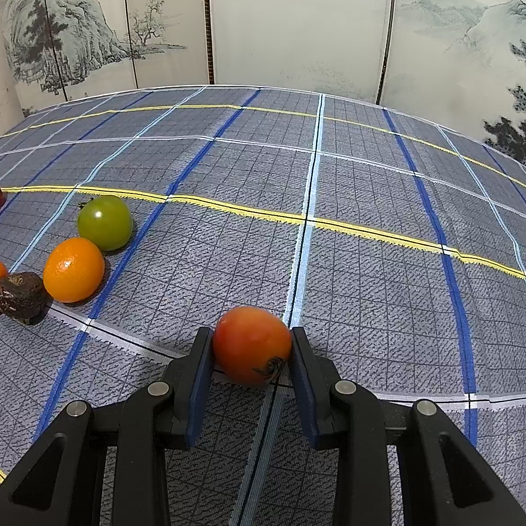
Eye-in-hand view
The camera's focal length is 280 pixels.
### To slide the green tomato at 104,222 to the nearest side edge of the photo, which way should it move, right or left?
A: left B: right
A

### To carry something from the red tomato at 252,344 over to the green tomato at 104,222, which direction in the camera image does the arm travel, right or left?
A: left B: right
A

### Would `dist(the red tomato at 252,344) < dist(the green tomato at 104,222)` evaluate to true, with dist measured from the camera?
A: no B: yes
B

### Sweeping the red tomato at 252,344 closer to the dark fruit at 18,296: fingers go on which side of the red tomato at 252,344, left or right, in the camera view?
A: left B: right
B

